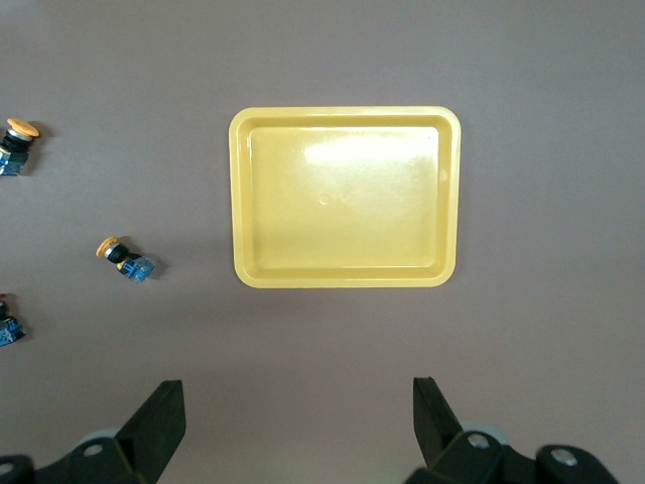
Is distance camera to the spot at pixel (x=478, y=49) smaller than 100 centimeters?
yep
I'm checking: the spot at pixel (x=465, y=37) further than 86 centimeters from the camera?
nope
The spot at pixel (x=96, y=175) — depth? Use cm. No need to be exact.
60
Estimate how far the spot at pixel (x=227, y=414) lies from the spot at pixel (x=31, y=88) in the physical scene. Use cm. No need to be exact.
59
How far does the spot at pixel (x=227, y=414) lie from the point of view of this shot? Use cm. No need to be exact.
66
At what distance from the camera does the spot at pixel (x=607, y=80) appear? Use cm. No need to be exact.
56
